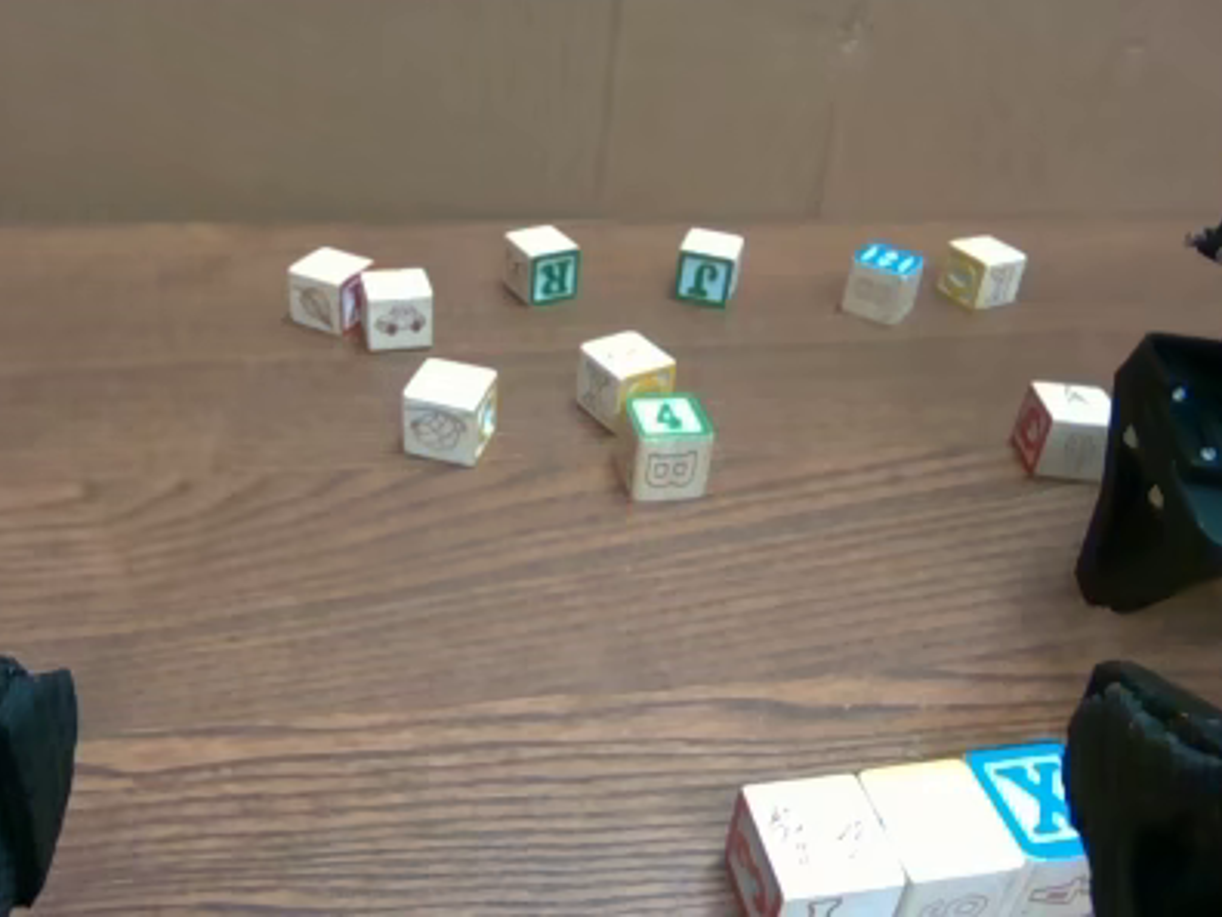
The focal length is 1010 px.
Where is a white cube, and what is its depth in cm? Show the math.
Pixel: (813, 866)
Endpoints: (729, 845), (887, 845)
Apparent size = 887 - 729 = 158 px
Physical size ≈ 3.7 cm
Distance = focal length × physical size / apparent size = 1010 × 3.7 / 158 = 23.7 cm
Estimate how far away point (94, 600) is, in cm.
33.0
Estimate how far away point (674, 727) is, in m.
0.299
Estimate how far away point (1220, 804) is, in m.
0.072
